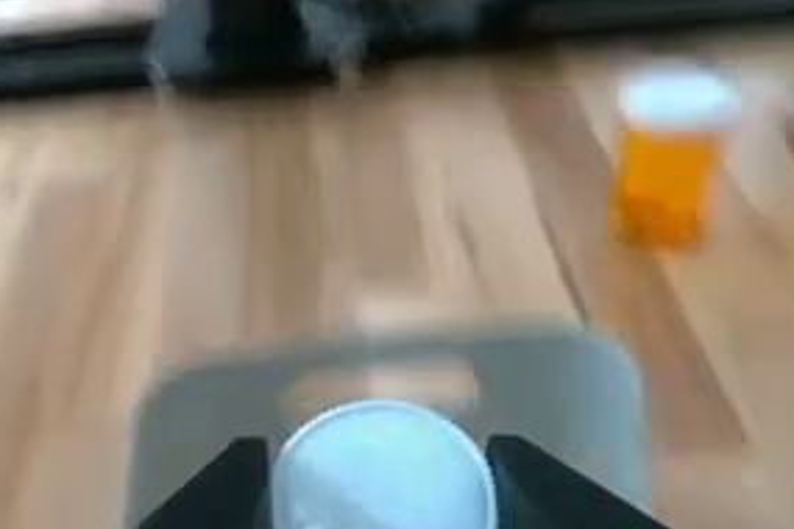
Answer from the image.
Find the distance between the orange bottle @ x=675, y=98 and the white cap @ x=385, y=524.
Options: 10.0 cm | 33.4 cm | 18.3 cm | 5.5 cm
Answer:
33.4 cm
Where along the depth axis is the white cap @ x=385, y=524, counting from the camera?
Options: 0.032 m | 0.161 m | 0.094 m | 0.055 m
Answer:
0.094 m
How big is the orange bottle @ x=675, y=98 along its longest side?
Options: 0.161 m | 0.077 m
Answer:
0.077 m
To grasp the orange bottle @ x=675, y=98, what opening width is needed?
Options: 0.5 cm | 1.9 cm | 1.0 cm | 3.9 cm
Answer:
3.9 cm
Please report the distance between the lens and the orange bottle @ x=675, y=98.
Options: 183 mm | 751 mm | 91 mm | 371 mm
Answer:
371 mm
